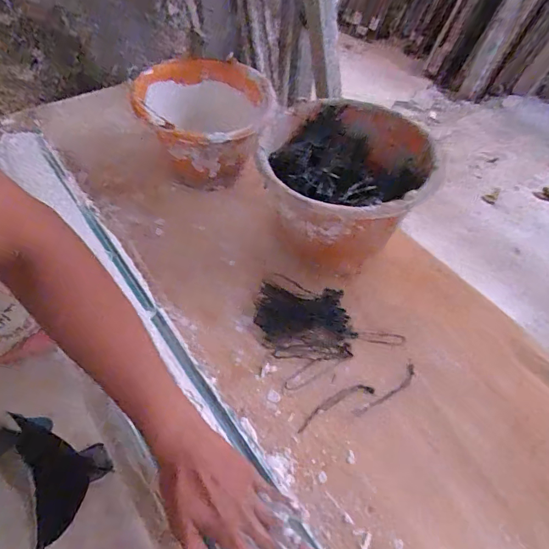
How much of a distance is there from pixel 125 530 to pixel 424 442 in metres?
1.01

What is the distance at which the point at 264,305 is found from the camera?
0.67 meters

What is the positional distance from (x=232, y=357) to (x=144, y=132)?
0.62m

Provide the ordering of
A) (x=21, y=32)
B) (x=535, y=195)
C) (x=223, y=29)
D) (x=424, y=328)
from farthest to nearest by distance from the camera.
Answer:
(x=535, y=195), (x=223, y=29), (x=21, y=32), (x=424, y=328)

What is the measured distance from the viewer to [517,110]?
2.40 m

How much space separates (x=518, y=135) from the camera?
2293 mm

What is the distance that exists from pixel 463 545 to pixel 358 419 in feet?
0.58

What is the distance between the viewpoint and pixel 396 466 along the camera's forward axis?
20.88 inches

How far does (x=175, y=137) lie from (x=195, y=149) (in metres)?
0.04

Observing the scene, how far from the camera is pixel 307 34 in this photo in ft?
3.69

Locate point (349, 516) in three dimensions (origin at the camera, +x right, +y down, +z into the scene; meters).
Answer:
(0.090, 0.289, 0.498)

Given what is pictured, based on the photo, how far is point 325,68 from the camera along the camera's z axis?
3.908 feet

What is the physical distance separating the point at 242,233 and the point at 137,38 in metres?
0.81

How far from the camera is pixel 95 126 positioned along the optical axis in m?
1.02

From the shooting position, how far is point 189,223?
30.83 inches

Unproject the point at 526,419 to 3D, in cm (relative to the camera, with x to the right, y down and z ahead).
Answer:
(34.9, 20.1, 58.0)

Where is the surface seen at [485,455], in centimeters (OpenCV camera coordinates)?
(27.6, 23.7, 54.7)

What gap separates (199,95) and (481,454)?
77.7 cm

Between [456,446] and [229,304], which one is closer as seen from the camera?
[456,446]

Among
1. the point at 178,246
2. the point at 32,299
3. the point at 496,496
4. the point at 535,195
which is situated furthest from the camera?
the point at 535,195

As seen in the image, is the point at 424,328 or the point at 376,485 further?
the point at 424,328

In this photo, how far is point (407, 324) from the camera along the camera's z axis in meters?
0.66

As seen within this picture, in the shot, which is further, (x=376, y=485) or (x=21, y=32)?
(x=21, y=32)
